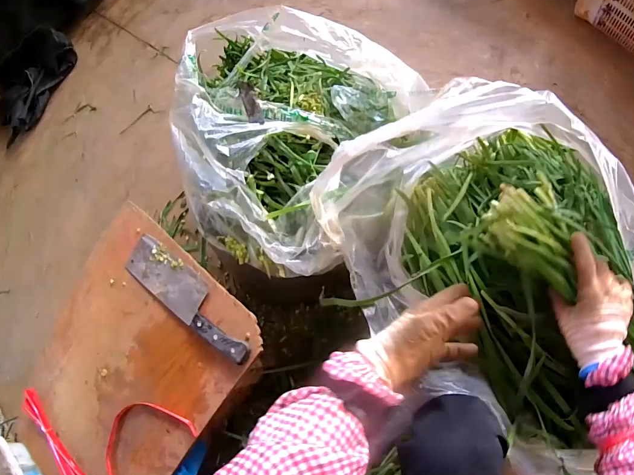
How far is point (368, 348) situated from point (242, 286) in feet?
1.664

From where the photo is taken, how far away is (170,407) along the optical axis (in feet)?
1.579

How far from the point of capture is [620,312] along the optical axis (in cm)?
30.5

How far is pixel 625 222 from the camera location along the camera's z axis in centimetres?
32.4

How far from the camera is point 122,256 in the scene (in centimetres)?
56.4

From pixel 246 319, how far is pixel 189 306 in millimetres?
90

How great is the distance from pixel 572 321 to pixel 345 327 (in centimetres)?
48.4

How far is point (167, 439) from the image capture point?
46.5 cm

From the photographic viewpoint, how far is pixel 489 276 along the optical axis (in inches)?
17.83

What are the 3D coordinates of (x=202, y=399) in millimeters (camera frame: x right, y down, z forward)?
(-172, 221, 474)

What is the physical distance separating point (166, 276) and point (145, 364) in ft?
0.454

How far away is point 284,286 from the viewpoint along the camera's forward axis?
2.516 feet

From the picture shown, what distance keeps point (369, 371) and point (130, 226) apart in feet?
1.539

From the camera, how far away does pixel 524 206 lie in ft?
1.211

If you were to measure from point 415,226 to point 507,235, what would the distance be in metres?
0.152

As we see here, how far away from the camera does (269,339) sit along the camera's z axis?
2.523 ft

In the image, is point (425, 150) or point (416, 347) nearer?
point (416, 347)

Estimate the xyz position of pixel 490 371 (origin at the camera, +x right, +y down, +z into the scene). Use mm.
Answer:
(225, 180, 430)

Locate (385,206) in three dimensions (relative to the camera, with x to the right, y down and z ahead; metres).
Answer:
(0.099, -0.046, 0.533)
